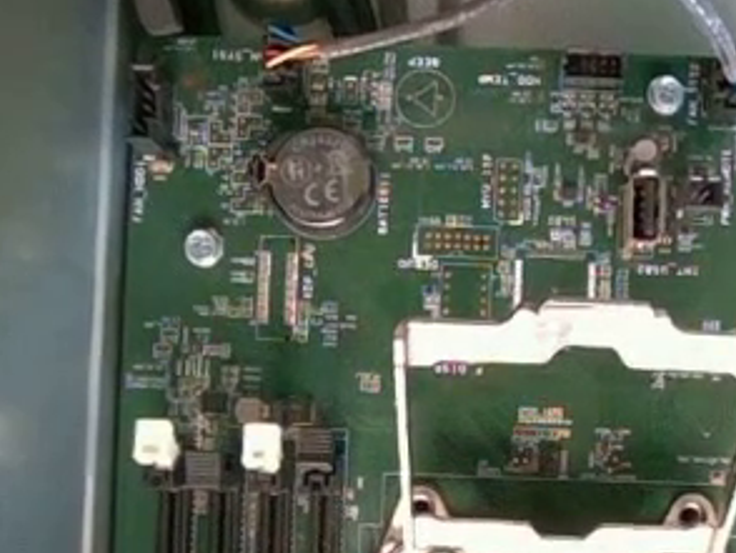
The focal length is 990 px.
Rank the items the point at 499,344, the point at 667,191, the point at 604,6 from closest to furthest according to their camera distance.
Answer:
the point at 499,344 → the point at 667,191 → the point at 604,6

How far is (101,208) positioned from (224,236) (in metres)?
0.024

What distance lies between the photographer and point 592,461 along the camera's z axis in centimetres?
19.7

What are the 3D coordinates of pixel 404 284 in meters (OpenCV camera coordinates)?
(0.008, 0.002, 0.208)

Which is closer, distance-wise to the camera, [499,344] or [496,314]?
[499,344]

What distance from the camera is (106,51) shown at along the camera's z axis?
0.215 metres

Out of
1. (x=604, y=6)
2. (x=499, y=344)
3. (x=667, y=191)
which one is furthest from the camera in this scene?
(x=604, y=6)

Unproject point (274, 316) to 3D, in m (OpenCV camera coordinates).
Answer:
(-0.019, 0.009, 0.210)

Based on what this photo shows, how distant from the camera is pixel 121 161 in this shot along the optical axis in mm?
216

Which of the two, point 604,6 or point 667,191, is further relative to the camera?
point 604,6

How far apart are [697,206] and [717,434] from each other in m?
0.047

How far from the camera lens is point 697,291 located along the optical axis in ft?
0.656

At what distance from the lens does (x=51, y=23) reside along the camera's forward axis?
19.1cm

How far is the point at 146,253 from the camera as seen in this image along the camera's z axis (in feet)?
0.706

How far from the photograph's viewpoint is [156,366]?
8.33 inches

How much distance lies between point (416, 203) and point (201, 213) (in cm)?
4.5

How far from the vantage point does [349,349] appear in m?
0.207

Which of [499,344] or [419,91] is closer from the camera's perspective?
[499,344]

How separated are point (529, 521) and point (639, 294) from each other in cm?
5.2

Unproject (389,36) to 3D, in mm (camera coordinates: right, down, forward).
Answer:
(5, -44, 194)

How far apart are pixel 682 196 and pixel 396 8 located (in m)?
0.078

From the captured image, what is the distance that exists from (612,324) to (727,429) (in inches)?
2.53

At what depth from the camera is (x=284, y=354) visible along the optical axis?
0.685 feet
